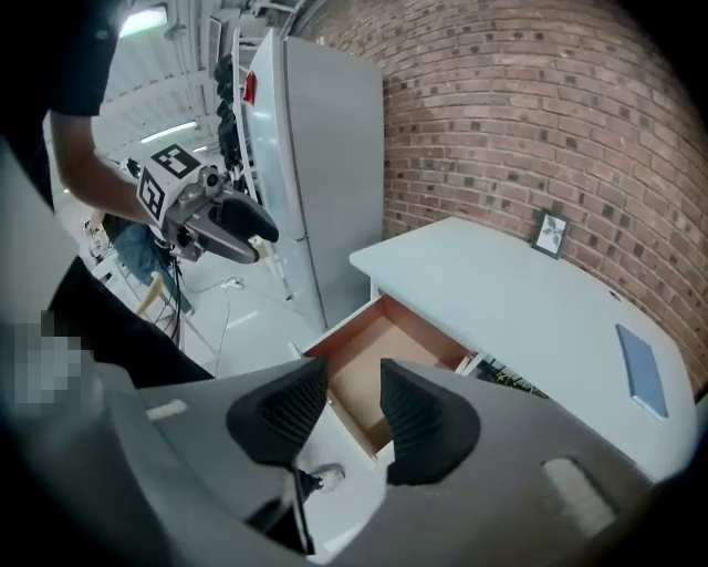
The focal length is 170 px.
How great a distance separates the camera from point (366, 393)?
375mm

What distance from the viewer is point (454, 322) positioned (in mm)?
228

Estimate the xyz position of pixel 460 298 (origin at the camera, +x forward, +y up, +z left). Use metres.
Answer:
(0.269, -0.039, -0.190)

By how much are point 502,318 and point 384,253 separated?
0.289 metres

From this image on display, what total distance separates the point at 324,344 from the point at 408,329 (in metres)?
0.248

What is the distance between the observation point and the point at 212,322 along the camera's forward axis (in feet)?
3.518

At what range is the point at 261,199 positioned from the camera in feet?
2.914

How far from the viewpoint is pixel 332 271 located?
0.859 m

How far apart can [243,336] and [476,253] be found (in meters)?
1.362

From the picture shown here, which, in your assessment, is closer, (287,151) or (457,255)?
(457,255)

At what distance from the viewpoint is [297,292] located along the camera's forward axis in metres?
1.047

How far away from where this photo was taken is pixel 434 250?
41.6 centimetres

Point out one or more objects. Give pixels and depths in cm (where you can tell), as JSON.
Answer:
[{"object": "brick wall", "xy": [531, 112]}, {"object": "tall grey cabinet", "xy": [333, 167], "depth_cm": 61.0}]

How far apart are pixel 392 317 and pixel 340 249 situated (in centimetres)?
45.6

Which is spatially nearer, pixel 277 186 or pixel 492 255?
pixel 492 255

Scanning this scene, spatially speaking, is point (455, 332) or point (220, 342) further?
point (220, 342)

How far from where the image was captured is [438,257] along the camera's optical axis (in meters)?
0.388

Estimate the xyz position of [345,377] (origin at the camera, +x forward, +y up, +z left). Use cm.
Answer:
(41.4, -27.4, 2.6)
